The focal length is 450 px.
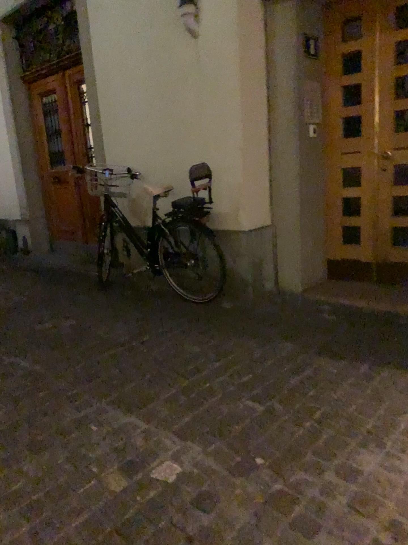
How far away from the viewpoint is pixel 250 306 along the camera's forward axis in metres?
3.41

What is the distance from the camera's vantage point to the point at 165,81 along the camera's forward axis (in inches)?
142

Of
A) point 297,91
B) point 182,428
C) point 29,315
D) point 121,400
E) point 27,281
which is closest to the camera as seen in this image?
point 182,428

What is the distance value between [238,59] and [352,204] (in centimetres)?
141

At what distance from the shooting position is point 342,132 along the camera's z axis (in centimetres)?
351

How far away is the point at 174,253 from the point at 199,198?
55cm

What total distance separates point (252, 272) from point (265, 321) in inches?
19.2

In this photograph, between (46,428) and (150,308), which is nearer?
(46,428)

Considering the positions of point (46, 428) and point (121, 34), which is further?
point (121, 34)

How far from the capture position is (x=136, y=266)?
448cm

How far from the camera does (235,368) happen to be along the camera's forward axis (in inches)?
99.4

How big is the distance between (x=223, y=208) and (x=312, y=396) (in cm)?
169

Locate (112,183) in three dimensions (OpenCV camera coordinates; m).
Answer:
(-0.83, -0.77, 4.13)

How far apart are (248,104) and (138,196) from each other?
1.17 meters

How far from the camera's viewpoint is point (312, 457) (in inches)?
70.1

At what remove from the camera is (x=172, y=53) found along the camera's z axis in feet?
11.5

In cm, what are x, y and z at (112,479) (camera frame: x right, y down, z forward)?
(-35, 82, 173)

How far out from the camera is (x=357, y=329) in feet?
9.55

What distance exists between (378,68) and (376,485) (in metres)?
2.82

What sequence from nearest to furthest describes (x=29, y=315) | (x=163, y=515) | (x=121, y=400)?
1. (x=163, y=515)
2. (x=121, y=400)
3. (x=29, y=315)

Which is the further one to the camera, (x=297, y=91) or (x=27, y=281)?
(x=27, y=281)

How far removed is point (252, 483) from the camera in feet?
5.45

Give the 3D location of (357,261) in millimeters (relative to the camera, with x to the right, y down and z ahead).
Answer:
(1262, -38, 3684)
